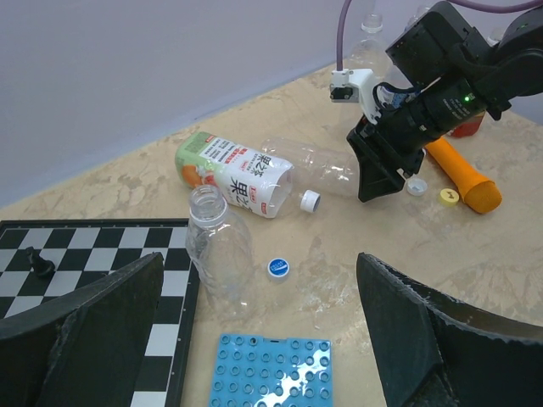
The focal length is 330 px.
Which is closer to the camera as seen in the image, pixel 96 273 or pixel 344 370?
pixel 344 370

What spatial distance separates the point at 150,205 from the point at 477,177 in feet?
1.668

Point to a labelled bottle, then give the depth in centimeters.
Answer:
(238, 174), 47.0 centimeters

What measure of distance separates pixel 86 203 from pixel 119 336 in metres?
0.508

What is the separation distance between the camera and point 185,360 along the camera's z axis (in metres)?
0.361

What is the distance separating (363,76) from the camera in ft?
1.287

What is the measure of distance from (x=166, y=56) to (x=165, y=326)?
1.506ft

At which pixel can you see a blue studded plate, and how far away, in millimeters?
[271,373], 350 millimeters

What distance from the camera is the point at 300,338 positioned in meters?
0.373

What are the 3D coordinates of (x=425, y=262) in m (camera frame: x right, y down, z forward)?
(0.205, 0.078, 0.455)

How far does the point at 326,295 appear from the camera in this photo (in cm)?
42.7

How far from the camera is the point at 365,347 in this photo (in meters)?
0.384

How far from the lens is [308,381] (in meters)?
0.345

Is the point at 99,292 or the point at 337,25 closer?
the point at 99,292

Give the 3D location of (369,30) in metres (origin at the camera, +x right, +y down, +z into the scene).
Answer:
(0.141, -0.268, 0.499)

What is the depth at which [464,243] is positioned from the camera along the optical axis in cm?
47.3

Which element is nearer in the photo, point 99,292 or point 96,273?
point 99,292

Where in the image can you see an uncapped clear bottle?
(216, 246)

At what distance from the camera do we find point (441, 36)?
323 millimetres

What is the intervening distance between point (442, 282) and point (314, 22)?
62.2cm
